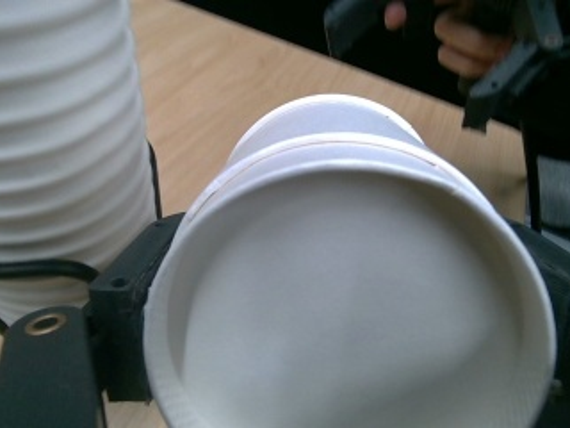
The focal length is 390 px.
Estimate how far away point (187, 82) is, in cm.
44.9
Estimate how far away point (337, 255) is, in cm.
6.5
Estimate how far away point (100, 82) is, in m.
0.12
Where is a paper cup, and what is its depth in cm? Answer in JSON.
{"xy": [350, 304], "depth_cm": 6.7}
